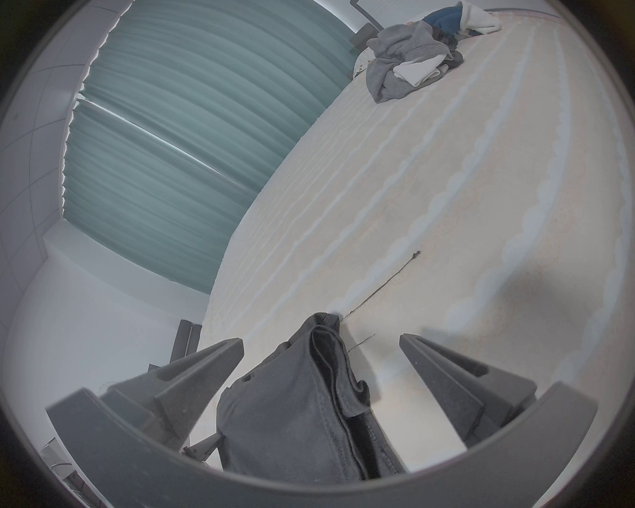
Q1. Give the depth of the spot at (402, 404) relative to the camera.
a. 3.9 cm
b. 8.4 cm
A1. b

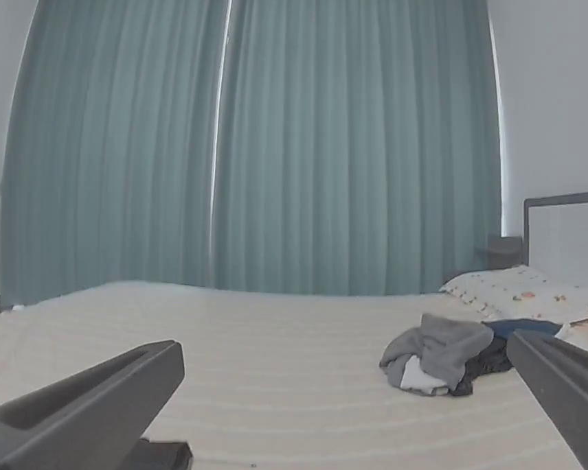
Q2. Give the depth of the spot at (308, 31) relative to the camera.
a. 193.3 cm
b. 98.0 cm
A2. a

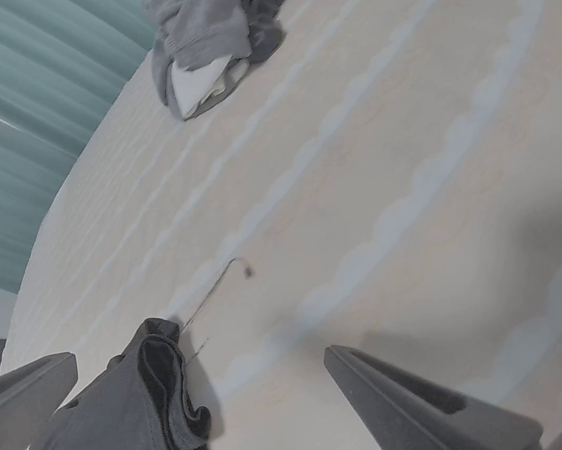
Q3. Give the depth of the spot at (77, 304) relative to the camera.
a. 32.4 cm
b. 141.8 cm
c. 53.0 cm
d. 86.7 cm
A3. a

